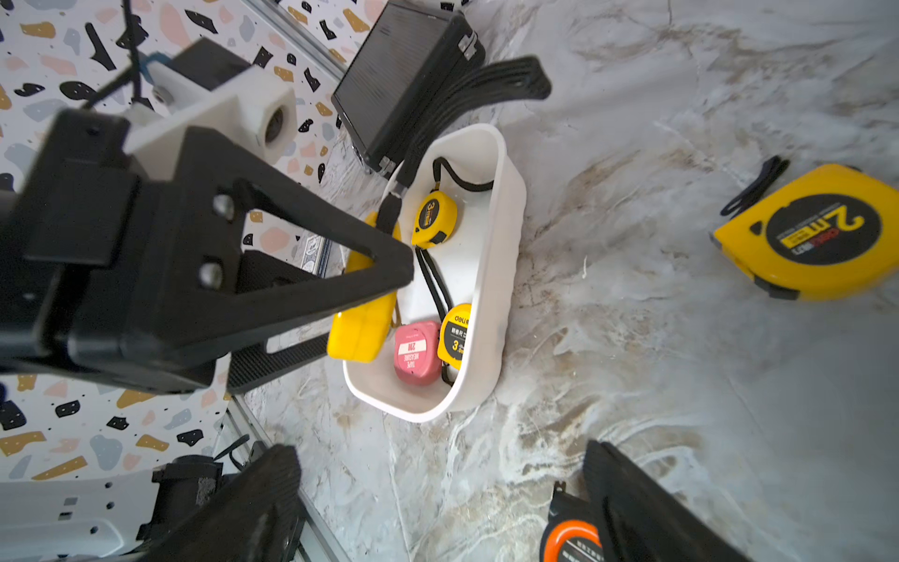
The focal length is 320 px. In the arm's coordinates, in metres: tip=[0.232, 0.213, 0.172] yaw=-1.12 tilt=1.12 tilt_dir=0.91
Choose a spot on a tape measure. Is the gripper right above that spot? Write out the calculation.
Tape measure: at (813, 242)
Going straight down, the gripper lands at: (612, 458)
Error right in the picture: about 0.117 m
Error up in the picture: about 0.086 m
Picture right, in the arm's axes = (cos(yaw), sin(yaw)) = (cos(-1.12), sin(-1.12)) = (0.436, -0.900)
Picture up, in the arm's axes = (-sin(yaw), cos(yaw)) = (0.900, 0.436)
Move = error right * picture right + error up * picture up = 0.117 * (0.436, -0.900) + 0.086 * (0.900, 0.436) = (0.128, -0.068) m
Goal = tip + move = (0.232, 0.213) + (0.128, -0.068) = (0.360, 0.145) m
Length of the move = sqrt(0.128^2 + (-0.068)^2) = 0.145 m
Lined up (within 0.02 m)? 0.145 >= 0.02, so no
